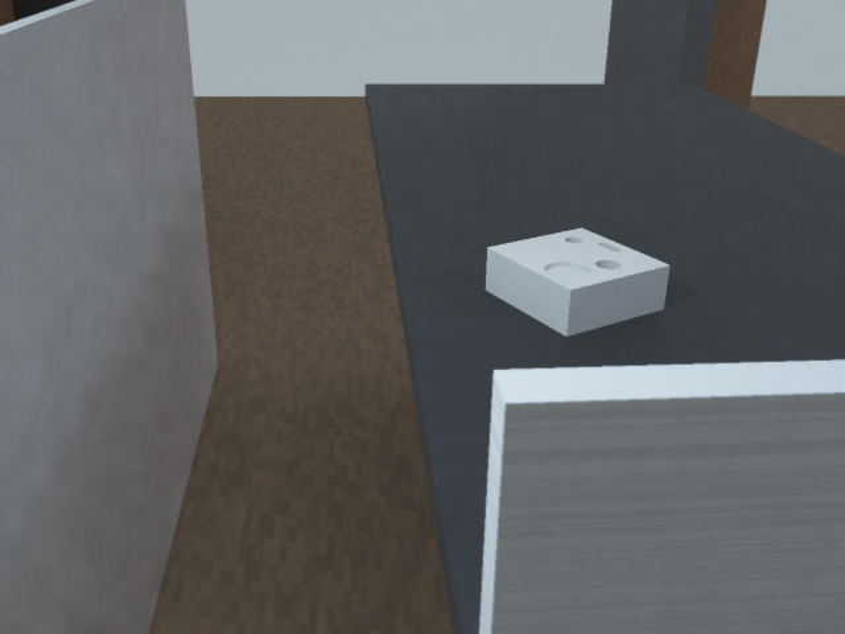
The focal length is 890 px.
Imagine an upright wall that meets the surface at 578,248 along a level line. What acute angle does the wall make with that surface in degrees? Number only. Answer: 85
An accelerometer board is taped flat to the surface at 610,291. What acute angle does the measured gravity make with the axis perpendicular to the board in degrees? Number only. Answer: 90
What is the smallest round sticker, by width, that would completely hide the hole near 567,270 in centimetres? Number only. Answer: 4.0
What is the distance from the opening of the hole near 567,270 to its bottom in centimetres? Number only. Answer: 0.4
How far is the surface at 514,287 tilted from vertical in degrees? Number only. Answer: 0
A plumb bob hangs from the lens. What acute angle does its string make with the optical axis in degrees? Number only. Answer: 66
